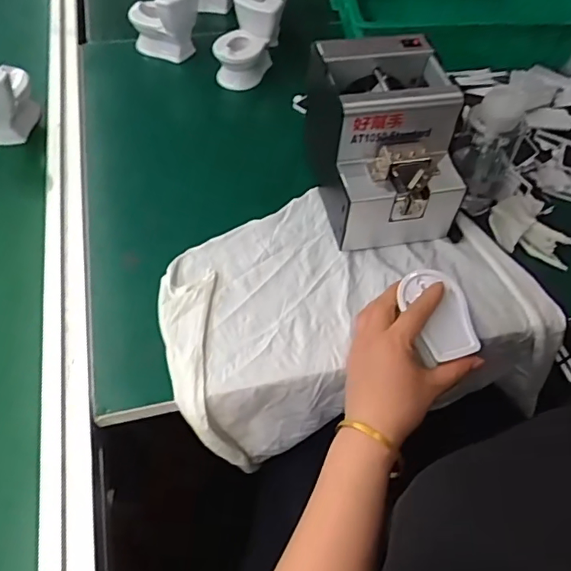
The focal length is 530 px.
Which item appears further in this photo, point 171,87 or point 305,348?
point 171,87

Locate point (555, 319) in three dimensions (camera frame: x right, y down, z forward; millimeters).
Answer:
(270, 34, 527)

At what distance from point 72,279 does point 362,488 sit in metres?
0.348

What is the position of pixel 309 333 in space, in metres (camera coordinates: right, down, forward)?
(0.023, 0.047, 0.511)

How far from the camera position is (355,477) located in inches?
16.18

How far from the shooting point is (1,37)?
0.936 m

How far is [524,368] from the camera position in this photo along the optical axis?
676 millimetres

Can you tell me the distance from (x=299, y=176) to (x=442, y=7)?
17.58 inches

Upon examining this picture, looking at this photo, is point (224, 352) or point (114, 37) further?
point (114, 37)

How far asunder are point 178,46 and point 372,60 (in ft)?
1.054

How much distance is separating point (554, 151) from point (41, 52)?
71.8 cm

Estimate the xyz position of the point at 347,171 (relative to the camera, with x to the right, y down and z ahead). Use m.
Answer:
(0.063, -0.116, 0.534)

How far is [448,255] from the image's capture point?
1.843 feet

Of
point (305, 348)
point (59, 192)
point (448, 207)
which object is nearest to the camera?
point (305, 348)

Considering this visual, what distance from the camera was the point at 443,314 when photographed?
466 mm

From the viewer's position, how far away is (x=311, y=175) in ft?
2.740

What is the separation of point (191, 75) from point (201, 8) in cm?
19.3

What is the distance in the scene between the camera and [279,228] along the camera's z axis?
23.04 inches

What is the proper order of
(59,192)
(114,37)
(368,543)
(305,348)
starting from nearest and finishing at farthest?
(368,543) < (305,348) < (59,192) < (114,37)

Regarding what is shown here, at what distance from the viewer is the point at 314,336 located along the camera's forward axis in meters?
0.508

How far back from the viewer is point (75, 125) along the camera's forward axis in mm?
684

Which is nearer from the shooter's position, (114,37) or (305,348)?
(305,348)

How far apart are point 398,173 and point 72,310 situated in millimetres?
347
